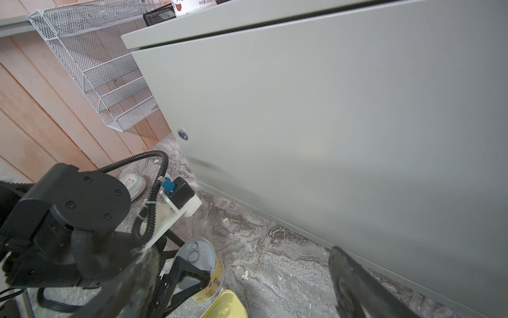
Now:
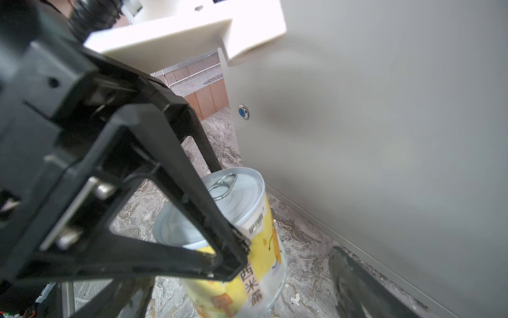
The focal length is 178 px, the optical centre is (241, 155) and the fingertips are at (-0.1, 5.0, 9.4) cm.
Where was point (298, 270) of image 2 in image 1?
[246, 252]
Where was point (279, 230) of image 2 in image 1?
[231, 225]
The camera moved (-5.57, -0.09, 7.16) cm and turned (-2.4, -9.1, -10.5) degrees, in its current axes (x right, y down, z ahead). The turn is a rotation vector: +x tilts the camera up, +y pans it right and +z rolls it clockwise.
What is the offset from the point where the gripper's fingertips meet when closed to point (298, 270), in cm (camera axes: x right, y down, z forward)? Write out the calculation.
Same point in image 1: (246, 252)
Lens distortion: small
Corrected for the turn = (246, 252) rotated by (2.4, 9.1, 10.5) degrees = (257, 245)
Parallax in x = 257 - 298 = -41 px
Pixels from centre = 257 - 241 = 16 px
Depth = (focal length * move right - pixels from centre * move ahead) / parallax = (178 * (-5.57) - 16 * 7.16) / (-41) = (-991.46 - 114.56) / (-41) = -1106.02 / (-41) = 27.0 cm
Right of the camera: about 8.8 cm
Down from the camera: about 16.4 cm
Offset = (right, down, depth) - fingertips = (8.8, 16.4, 27.0) - (-0.1, 5.0, 9.4) = (8.9, 11.4, 17.6) cm
Would closing now pinch that exact spot? no
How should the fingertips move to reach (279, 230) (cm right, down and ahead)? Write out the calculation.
Same point in image 1: (231, 225)
Lens distortion: small
Corrected for the turn = (231, 225) rotated by (2.4, 9.1, 10.5) degrees = (247, 216)
Parallax in x = 247 - 279 = -32 px
Pixels from centre = 247 - 241 = 6 px
Depth = (focal length * move right - pixels from centre * move ahead) / parallax = (178 * (-5.57) - 6 * 7.16) / (-32) = (-991.46 - 42.96) / (-32) = -1034.42 / (-32) = 32.3 cm
Right of the camera: about 7.0 cm
Down from the camera: about 12.8 cm
Offset = (right, down, depth) - fingertips = (7.0, 12.8, 32.3) - (-0.1, 5.0, 9.4) = (7.1, 7.8, 22.9) cm
Would closing now pinch that exact spot? no
